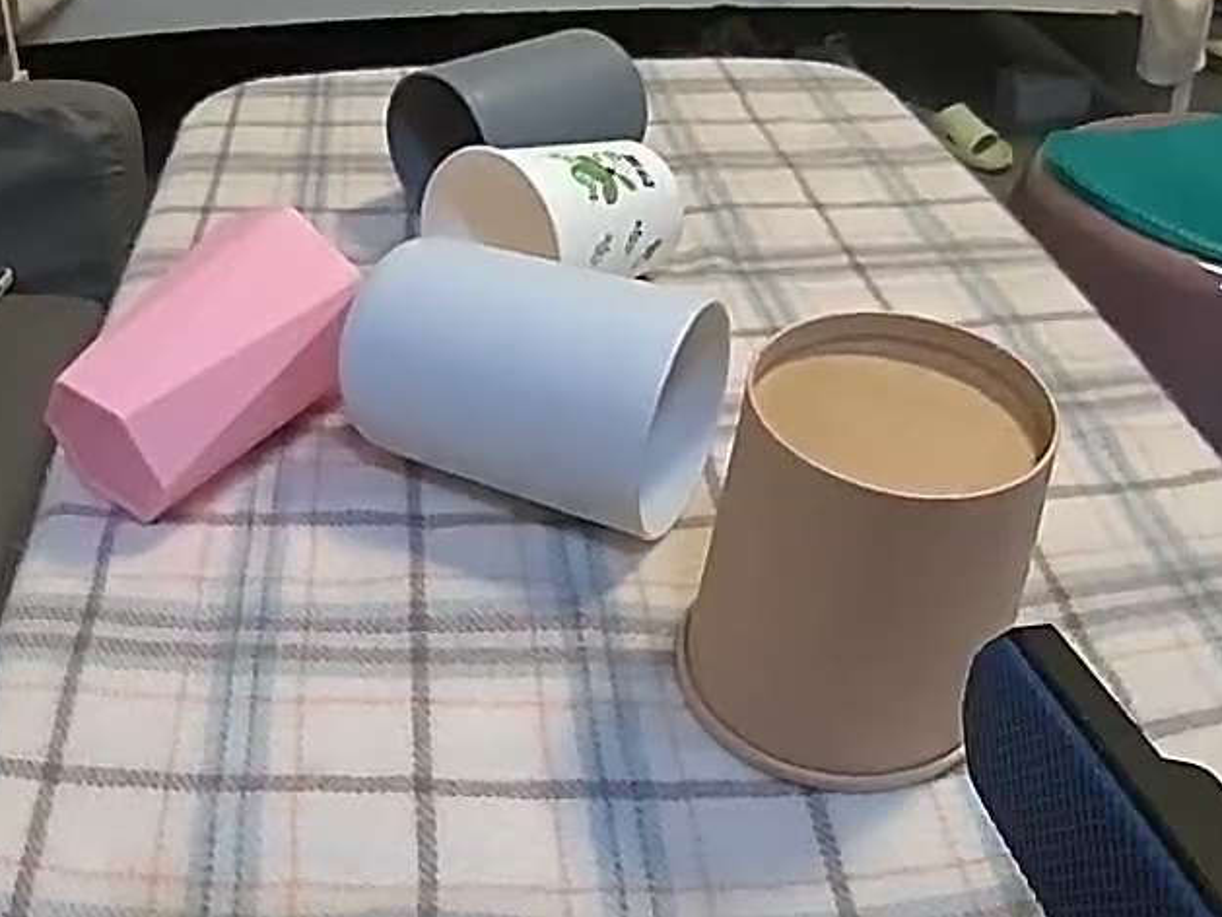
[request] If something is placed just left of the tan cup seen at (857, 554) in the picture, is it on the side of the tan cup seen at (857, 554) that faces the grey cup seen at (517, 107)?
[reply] yes
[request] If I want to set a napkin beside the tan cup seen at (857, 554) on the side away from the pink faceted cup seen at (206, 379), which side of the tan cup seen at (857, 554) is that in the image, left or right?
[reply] right
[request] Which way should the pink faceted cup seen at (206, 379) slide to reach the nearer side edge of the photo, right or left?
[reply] left
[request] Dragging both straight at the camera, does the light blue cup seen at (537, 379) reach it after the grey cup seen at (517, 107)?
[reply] no
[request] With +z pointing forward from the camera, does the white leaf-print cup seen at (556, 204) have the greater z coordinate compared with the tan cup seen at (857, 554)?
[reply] yes
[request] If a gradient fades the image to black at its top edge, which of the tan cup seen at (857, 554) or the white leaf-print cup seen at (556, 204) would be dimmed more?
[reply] the white leaf-print cup
